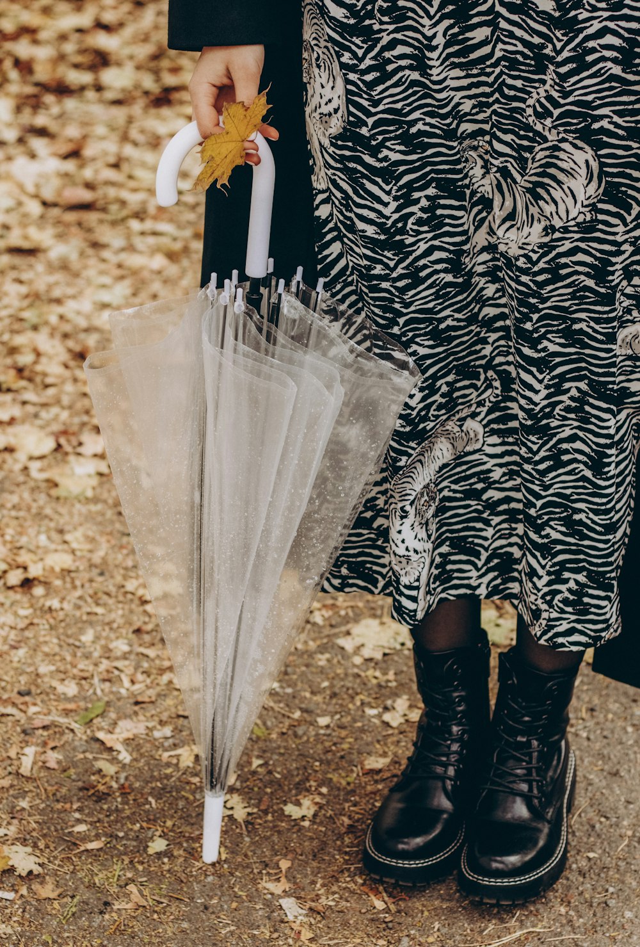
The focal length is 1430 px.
(1) I'm wondering whether the white curved umbrella handle is less wide than 0.3 m.
Solution: Yes.
(2) Tell me how long the black leather boot at (436, 771) is, end to end.
Solution: Approx. 0.32 m.
(3) how long is the clear umbrella
Solution: Approx. 0.74 m.
(4) how far between the white curved umbrella handle at (258, 191) and the clear umbrella at (239, 474)
Solution: Approx. 0.29 m.
(5) How far away does the white curved umbrella handle sit from the point where this was shot?
Solution: Approx. 1.46 m.
